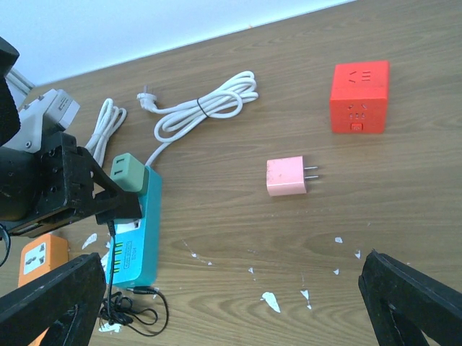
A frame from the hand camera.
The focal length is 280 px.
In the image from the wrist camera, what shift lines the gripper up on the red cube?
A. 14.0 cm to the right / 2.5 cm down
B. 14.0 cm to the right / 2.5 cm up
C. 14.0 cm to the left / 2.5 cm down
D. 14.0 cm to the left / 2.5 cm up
B. 14.0 cm to the right / 2.5 cm up

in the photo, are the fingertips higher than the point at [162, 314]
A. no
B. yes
B. yes

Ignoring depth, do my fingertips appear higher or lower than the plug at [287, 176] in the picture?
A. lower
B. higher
A. lower

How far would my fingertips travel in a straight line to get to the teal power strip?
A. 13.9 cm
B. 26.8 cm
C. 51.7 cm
B. 26.8 cm

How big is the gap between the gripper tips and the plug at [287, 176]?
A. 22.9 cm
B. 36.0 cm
A. 22.9 cm

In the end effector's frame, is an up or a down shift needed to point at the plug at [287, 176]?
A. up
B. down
B. down

